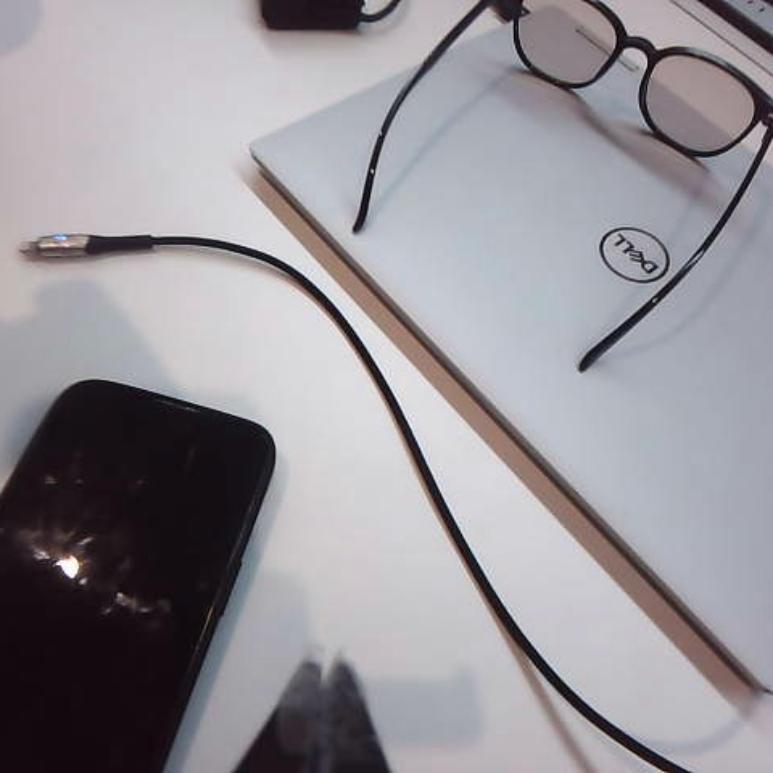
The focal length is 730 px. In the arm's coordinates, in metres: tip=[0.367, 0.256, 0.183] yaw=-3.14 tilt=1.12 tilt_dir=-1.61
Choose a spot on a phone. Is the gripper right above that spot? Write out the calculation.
Phone: at (55, 659)
Going straight down, the gripper lands at: (314, 770)
Offset right in the image ≈ -0.078 m
Offset up in the image ≈ 0.026 m
Image right, in the arm's axes = (cos(yaw), sin(yaw)) = (cos(-3.14), sin(-3.14)) = (-1.000, -0.002)
Image up, in the arm's axes = (-sin(yaw), cos(yaw)) = (0.002, -1.000)
Move = offset right × image right + offset up × image up = -0.078 × (-1.000, -0.002) + 0.026 × (0.002, -1.000) = (0.078, -0.026) m
Target = tip + move = (0.367, 0.256) + (0.078, -0.026) = (0.445, 0.230) m
Length of the move = √(0.078² + (-0.026)²) = 0.082 m
Lined up (within 0.02 m)? 0.082 ≥ 0.02, so no
